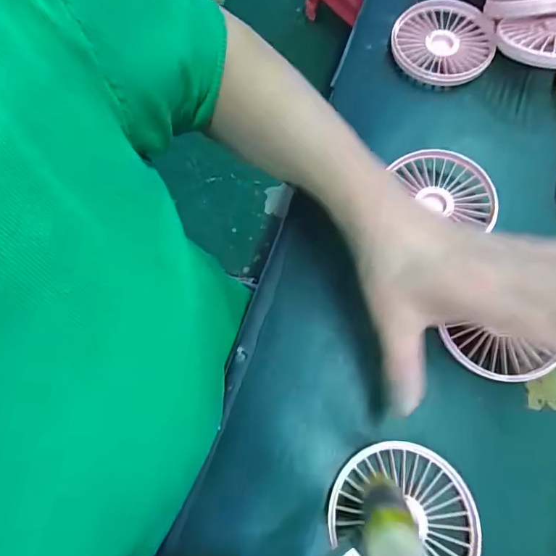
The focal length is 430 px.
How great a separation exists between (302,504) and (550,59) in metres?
0.372

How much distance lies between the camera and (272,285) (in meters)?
0.320

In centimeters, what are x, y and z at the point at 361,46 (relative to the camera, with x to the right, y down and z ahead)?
(7.8, -21.4, 39.0)

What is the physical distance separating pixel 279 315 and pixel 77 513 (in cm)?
17.0

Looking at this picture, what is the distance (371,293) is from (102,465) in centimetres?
16.2

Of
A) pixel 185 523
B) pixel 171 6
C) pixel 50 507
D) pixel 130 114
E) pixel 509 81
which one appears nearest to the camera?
pixel 50 507

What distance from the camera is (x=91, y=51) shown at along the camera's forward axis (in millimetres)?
180

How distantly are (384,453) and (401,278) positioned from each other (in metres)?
0.123

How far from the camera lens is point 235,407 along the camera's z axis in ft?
0.982

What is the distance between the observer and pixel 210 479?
284 millimetres

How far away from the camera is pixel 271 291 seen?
0.319m

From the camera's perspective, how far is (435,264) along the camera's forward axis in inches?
8.89

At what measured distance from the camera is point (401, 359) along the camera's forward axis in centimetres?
23.2

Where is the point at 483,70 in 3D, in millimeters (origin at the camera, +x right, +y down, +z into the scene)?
(181, -181, 364)

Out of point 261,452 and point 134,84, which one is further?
point 261,452

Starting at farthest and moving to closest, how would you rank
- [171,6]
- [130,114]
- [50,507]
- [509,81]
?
[509,81], [171,6], [130,114], [50,507]

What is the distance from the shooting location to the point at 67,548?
201 millimetres

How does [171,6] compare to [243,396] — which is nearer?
[171,6]

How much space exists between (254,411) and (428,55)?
33.6cm

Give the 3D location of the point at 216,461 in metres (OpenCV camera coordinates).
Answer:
(-0.041, 0.123, 0.288)

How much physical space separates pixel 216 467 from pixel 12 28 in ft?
0.844

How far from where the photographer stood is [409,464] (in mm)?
273
